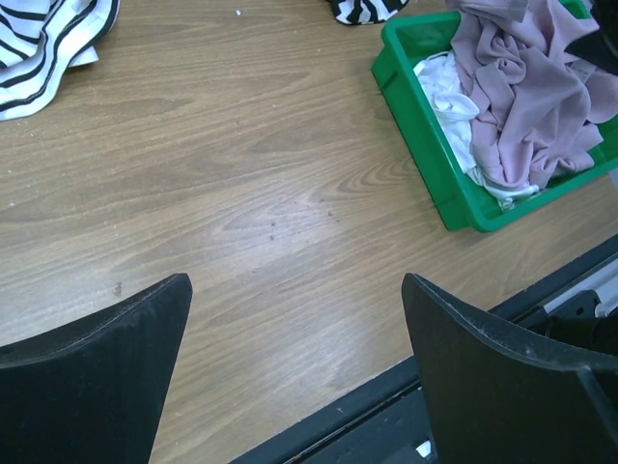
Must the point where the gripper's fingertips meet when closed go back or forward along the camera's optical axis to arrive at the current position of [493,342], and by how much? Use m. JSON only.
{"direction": "back", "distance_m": 0.068}

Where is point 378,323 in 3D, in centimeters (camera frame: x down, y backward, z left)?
(8.7, -38.0, -6.7)

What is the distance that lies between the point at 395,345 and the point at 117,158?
31.5 centimetres

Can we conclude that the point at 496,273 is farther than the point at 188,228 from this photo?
Yes

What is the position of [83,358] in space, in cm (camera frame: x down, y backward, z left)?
(2.6, -8.1, 4.9)

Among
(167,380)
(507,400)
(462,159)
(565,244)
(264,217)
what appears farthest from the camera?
(565,244)

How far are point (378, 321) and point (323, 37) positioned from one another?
1.078ft

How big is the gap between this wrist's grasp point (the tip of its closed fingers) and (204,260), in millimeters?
205

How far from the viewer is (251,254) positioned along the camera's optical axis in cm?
35.0

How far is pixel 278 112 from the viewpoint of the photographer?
395 millimetres

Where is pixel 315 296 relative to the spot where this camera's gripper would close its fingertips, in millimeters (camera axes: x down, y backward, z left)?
(38, -214, -10)

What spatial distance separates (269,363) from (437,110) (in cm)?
33.8

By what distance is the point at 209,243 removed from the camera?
0.339 m

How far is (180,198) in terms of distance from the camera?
13.35 inches

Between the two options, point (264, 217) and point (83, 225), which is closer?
point (83, 225)

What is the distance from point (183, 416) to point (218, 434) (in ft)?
0.106

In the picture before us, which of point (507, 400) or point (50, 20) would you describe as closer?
point (507, 400)

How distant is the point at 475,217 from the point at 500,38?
0.808ft

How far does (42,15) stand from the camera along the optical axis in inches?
11.92

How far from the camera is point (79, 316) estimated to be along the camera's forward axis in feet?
0.957

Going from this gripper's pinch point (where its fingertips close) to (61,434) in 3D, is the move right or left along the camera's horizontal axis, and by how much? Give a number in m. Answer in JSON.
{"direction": "left", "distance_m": 0.043}

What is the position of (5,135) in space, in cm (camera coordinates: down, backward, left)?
(-8.1, -30.2, 24.7)

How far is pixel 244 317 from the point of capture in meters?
0.335

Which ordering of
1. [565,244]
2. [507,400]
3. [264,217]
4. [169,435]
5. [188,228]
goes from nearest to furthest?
[507,400] → [169,435] → [188,228] → [264,217] → [565,244]

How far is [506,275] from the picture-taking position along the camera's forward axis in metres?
0.455

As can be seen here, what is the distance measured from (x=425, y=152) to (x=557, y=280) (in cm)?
25.3

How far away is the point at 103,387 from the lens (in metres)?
0.089
